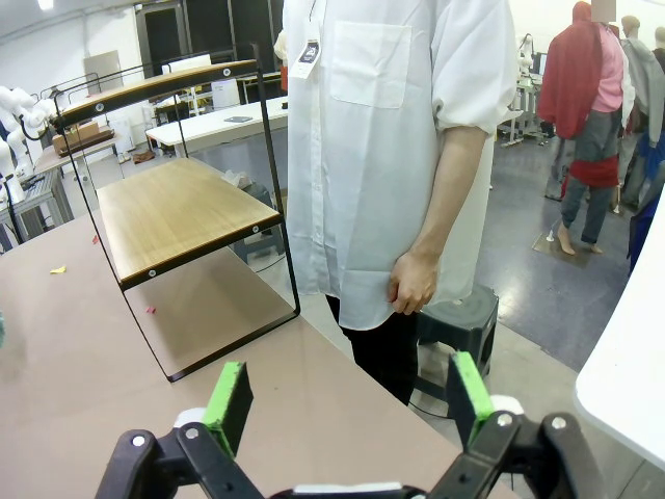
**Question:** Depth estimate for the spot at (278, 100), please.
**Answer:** It's roughly 231.9 cm from the lens.

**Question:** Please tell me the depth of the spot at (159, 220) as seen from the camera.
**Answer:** The spot at (159, 220) sits about 46.4 cm away.

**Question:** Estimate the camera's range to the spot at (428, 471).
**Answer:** I'd say 31.8 cm.

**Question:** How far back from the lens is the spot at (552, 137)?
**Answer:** About 374.4 cm.

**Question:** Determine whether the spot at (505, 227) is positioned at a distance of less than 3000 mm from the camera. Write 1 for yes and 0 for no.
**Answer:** 1

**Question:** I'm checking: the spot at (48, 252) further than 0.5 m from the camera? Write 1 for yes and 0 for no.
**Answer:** 1

